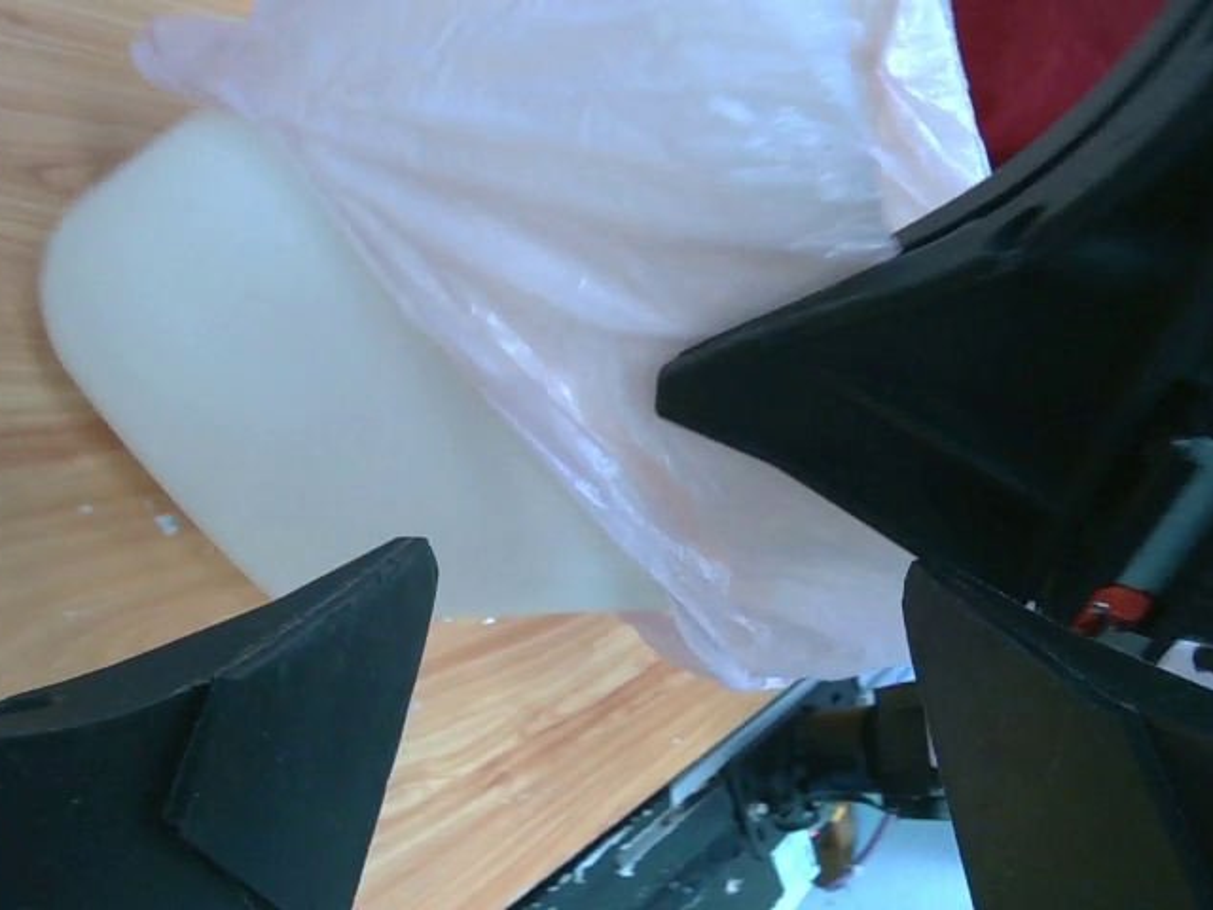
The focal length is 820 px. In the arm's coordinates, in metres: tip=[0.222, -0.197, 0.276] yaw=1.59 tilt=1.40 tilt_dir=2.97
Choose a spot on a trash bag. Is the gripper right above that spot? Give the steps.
Trash bag: pixel (605, 171)
Where the gripper would land: (664, 565)
Error right in the picture ~ -0.034 m
Error up in the picture ~ 0.061 m
Picture right, in the arm's axes = (cos(yaw), sin(yaw)) = (cos(1.59), sin(1.59)) = (-0.019, 1.000)
Picture up, in the arm's axes = (-sin(yaw), cos(yaw)) = (-1.000, -0.019)
Move = error right * picture right + error up * picture up = -0.034 * (-0.019, 1.000) + 0.061 * (-1.000, -0.019) = (-0.060, -0.035) m
Target = tip + move = (0.222, -0.197) + (-0.060, -0.035) = (0.162, -0.232) m
Length of the move = sqrt((-0.060)**2 + (-0.035)**2) = 0.069 m
Lined up (within 0.02 m)? 0.069 >= 0.02, so no
